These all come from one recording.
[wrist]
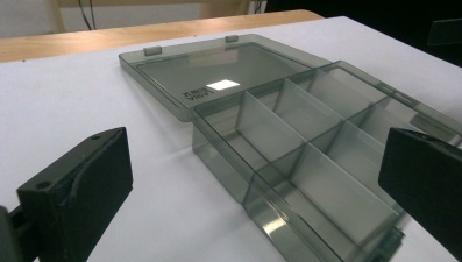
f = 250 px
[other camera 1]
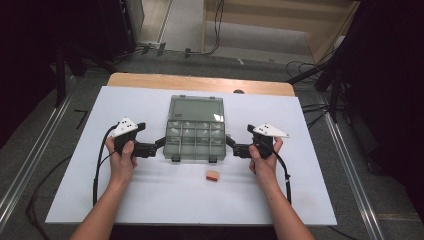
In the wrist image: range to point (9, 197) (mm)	148
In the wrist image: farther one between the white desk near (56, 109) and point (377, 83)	point (377, 83)
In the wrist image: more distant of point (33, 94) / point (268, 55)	point (268, 55)
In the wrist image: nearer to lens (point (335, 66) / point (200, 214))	point (200, 214)
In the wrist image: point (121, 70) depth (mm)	266
